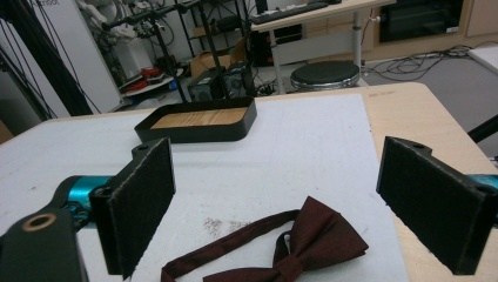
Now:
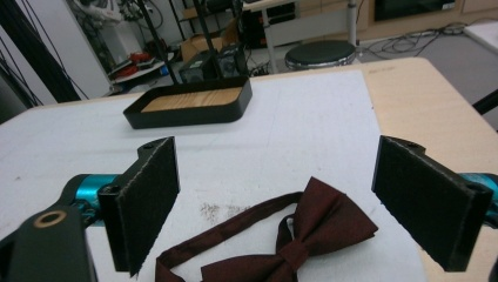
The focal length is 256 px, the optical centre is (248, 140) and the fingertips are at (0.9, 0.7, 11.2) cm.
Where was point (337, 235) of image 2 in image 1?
[330, 252]
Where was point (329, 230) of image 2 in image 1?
[322, 247]
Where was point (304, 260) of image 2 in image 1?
[299, 274]
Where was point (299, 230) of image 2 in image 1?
[295, 246]
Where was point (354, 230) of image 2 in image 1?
[346, 248]
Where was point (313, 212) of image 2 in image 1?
[308, 229]
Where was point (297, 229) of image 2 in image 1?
[293, 245]
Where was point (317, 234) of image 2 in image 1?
[311, 250]
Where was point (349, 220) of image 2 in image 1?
[341, 238]
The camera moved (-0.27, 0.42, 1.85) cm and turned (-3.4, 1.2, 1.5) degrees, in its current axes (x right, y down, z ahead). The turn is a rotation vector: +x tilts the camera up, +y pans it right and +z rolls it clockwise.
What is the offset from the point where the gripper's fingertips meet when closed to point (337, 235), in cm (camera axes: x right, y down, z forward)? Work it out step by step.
Match in image 1: (330, 252)
Lens distortion: small
Corrected for the turn = (330, 252) rotated by (3.4, -1.2, -1.5) degrees = (325, 232)
Shift in x = 325 - 337 = -12 px
Pixels from centre = 325 - 248 = 77 px
Depth = (focal length · move right - pixels from centre · move ahead) / shift = (256 · (-0.27) - 77 · 1.85) / (-12) = (-69.12 - 142.45) / (-12) = -211.57 / (-12) = 17.6 cm
Right of the camera = (x - centre x) · depth / focal length = (337 - 248) · 17.6 / 256 = 6.1 cm
Down from the camera = (y - centre y) · depth / focal length = (235 - 140) · 17.6 / 256 = 6.5 cm
Offset = (right, down, depth) - fingertips = (6.1, 6.5, 17.6) - (0.9, 0.7, 11.2) = (5.2, 5.8, 6.4) cm
Would the fingertips close on that exact spot? no
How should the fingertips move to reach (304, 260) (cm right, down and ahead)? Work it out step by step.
Match in image 1: (299, 274)
Lens distortion: small
Corrected for the turn = (299, 274) rotated by (3.4, -1.2, -1.5) degrees = (295, 253)
Shift in x = 295 - 304 = -9 px, too small to triangulate
Estimated depth ≈ 16.4 cm
Right of the camera = (x - centre x) · depth / focal length = (304 - 248) · 16.4 / 256 = 3.6 cm
Down from the camera = (y - centre y) · depth / focal length = (260 - 140) · 16.4 / 256 = 7.7 cm
Offset = (right, down, depth) - fingertips = (3.6, 7.7, 16.4) - (0.9, 0.7, 11.2) = (2.7, 7.0, 5.2) cm
Would the fingertips close on that exact spot? no
